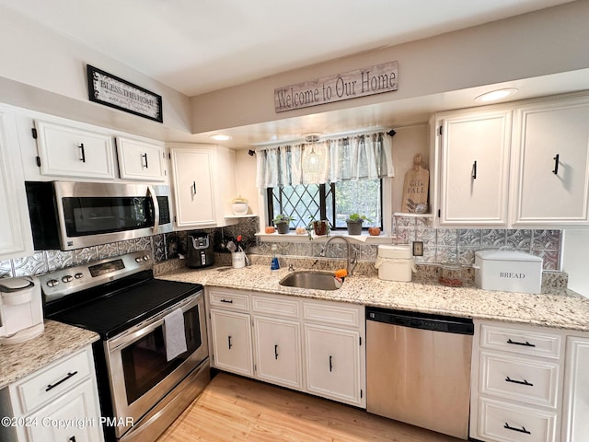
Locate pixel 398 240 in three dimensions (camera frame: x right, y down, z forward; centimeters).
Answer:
(92, 17, 214)

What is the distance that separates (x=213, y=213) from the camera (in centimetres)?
241

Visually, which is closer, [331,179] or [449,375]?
[449,375]

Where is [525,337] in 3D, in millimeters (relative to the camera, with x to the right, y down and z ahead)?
(1288, 648, 1354)

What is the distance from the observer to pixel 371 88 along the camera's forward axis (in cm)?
149

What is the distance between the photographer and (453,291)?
5.71 feet

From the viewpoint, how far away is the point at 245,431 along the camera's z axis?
1.71m

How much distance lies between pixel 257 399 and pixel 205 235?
156cm

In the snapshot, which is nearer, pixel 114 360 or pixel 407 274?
pixel 114 360

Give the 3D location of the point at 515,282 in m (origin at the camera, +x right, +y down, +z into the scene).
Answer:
(1.50, 0.41, 1.65)

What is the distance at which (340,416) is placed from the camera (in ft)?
5.90

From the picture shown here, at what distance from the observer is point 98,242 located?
154 centimetres

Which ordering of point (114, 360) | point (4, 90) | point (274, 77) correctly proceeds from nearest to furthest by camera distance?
point (4, 90), point (114, 360), point (274, 77)

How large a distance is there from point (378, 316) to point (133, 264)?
2.02 m

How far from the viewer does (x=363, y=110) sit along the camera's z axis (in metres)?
1.61

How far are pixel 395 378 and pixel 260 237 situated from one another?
1.68m

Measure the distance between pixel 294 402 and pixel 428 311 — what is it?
50.8 inches

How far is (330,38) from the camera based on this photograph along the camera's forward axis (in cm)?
136

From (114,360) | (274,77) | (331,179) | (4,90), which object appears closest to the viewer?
(4,90)

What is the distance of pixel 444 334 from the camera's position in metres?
1.48

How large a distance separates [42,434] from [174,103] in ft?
6.71

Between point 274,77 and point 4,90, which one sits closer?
point 4,90

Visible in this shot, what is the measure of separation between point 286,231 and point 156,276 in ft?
4.38
